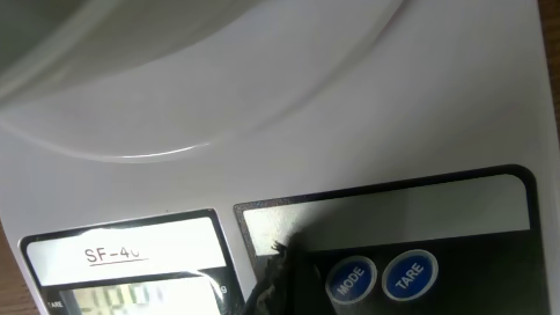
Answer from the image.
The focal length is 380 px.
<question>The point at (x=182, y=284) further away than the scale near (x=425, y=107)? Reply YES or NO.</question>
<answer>YES.</answer>
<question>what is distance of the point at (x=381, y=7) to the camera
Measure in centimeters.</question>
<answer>I'd say 7.4 centimeters.</answer>
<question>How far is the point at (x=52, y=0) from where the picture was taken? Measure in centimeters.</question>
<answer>That's 9.4 centimeters.</answer>
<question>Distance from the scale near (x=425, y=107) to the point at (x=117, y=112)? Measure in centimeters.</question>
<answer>They're about 7.5 centimeters apart.</answer>
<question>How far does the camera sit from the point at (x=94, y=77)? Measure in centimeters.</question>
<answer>Roughly 9.7 centimeters.</answer>
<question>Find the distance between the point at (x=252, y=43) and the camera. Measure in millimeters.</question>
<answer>83 millimeters from the camera.</answer>
